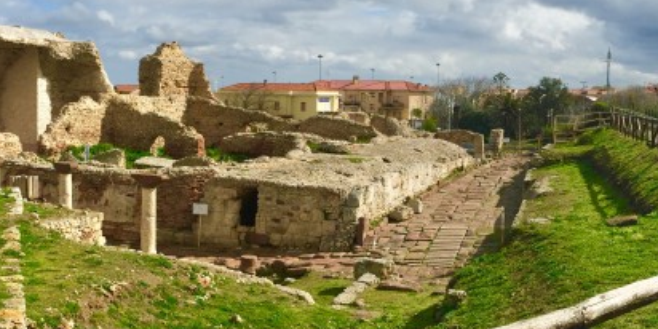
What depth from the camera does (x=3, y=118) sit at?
2893 cm

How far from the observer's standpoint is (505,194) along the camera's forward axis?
2682 centimetres

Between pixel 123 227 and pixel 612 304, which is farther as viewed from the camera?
pixel 123 227

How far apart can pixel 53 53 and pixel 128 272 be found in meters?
19.0

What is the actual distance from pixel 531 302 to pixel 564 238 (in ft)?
10.2

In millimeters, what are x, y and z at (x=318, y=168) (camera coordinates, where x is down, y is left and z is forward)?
(97, 256, 21315)

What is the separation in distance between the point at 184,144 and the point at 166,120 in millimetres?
1254

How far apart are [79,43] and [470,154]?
20311mm

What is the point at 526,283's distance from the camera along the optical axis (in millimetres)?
11041

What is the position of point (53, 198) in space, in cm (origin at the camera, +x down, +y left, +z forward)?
(78, 629, 1971)

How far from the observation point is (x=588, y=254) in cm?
1127

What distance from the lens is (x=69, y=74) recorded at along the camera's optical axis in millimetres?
29308

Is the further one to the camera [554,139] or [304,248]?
[554,139]

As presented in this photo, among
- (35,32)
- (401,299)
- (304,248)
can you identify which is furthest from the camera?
(35,32)

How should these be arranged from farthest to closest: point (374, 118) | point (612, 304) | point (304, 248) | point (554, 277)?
point (374, 118) → point (304, 248) → point (554, 277) → point (612, 304)

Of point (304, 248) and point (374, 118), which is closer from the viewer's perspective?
point (304, 248)

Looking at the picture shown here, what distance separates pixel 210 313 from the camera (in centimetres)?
1090

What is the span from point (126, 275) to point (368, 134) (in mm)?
22910

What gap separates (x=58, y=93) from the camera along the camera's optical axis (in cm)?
2927

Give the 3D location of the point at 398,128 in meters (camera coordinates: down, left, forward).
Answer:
(-1.66, -3.22, 39.37)

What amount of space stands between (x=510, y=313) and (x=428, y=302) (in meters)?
3.47

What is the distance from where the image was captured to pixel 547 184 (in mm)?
23226

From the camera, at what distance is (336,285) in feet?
48.6
